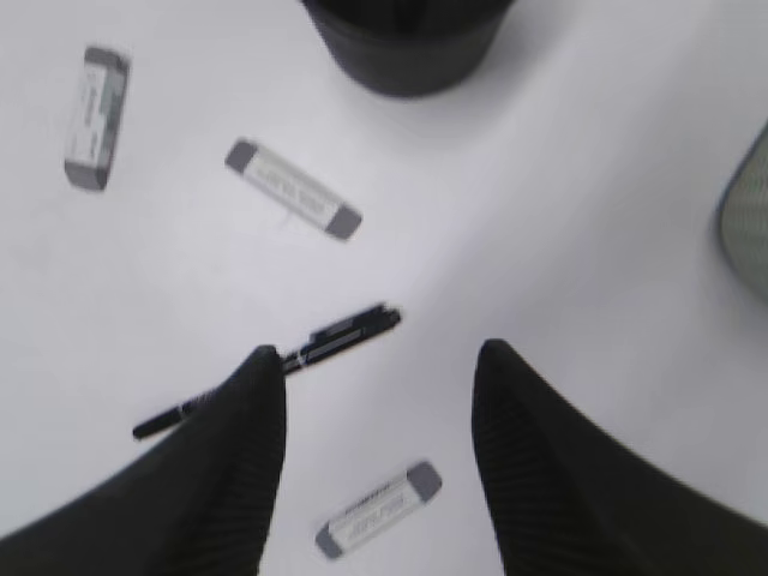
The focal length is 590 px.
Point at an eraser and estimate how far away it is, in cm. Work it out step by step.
Pixel: (91, 138)
Endpoints: (82, 186), (109, 50)
Apparent size = √((109 − 82)² + (186 − 50)²) = 139 px
Physical size ≈ 6.1 cm
Depth = focal length × physical size ÷ apparent size = 590 × 6.1 ÷ 139 = 25.9 cm
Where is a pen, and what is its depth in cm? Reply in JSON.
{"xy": [377, 321], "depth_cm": 26.6}
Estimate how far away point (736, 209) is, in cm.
23.9
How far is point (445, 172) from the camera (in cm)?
26.3
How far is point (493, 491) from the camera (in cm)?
10.6
